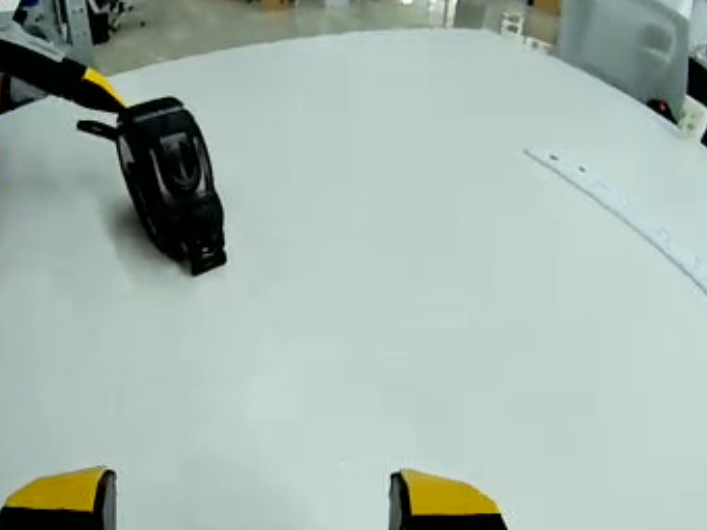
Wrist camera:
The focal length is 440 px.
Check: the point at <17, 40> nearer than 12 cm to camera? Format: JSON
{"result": false}
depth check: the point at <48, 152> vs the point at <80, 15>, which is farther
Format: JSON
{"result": "point at <80, 15>"}
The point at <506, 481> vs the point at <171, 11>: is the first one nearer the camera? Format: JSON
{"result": true}
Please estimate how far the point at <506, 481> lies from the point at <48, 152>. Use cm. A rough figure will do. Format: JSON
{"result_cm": 44}
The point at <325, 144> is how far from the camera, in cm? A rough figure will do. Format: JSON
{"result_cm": 37}
